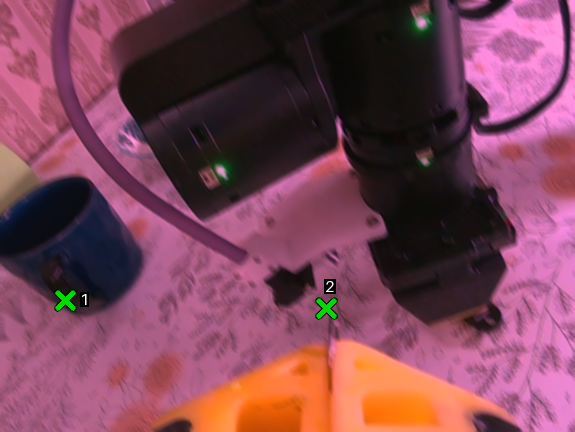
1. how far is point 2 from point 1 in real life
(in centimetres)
18.5
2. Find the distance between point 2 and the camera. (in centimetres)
32.3
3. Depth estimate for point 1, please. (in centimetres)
33.2
